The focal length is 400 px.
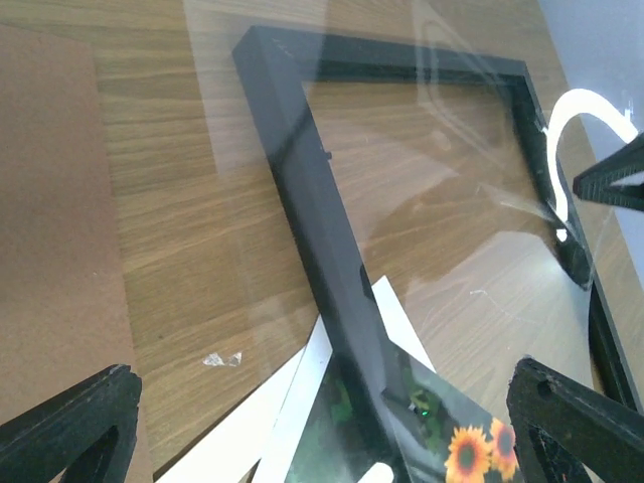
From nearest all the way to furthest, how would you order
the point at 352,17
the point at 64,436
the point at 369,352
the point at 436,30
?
the point at 64,436, the point at 369,352, the point at 352,17, the point at 436,30

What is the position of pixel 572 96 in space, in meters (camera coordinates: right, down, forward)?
(0.377, -0.225, 0.586)

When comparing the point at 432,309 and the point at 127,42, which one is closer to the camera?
the point at 127,42

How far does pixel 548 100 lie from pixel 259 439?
55.2 centimetres

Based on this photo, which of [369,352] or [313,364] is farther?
[369,352]

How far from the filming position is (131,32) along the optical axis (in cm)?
18.2

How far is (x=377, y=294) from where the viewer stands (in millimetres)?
243

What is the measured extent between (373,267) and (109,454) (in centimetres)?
18.4

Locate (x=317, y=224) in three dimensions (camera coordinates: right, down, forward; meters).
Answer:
(-0.002, -0.012, 0.225)

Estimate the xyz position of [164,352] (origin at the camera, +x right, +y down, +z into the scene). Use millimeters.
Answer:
(-64, 44, 161)

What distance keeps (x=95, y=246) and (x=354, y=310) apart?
0.440 feet

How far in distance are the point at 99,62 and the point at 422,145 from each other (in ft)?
0.74

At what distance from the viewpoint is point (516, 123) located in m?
0.43

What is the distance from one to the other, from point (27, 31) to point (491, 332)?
1.097 ft

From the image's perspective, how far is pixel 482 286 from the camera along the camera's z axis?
319 mm

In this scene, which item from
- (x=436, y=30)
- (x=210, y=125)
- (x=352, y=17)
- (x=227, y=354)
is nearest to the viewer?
(x=227, y=354)

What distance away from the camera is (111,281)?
15.4 centimetres

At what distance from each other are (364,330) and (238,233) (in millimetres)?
91

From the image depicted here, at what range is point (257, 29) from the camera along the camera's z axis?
8.95 inches

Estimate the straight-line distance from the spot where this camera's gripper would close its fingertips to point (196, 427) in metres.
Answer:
0.09

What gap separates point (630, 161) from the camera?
10.75 inches

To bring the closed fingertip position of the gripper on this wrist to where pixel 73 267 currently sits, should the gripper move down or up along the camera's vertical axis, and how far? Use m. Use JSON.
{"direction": "up", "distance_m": 0.026}

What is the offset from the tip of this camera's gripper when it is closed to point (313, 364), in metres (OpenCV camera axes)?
(-0.004, 0.027, 0.108)

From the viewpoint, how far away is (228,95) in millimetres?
208

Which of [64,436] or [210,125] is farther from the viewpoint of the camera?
[210,125]

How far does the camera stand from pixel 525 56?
0.50 meters

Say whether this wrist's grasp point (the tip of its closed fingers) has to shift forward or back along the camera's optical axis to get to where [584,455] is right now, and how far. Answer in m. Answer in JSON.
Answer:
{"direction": "back", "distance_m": 0.027}
